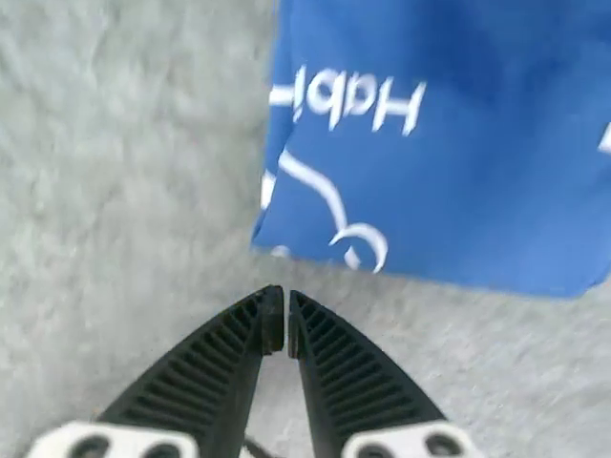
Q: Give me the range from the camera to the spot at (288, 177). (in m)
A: 0.183 m, roughly.
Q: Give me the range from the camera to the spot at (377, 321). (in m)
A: 0.235 m, roughly.
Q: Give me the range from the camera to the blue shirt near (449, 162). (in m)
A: 0.183 m, roughly.
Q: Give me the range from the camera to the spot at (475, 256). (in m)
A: 0.202 m, roughly.
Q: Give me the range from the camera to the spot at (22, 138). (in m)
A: 0.197 m, roughly.
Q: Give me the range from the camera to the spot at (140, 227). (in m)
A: 0.215 m, roughly.
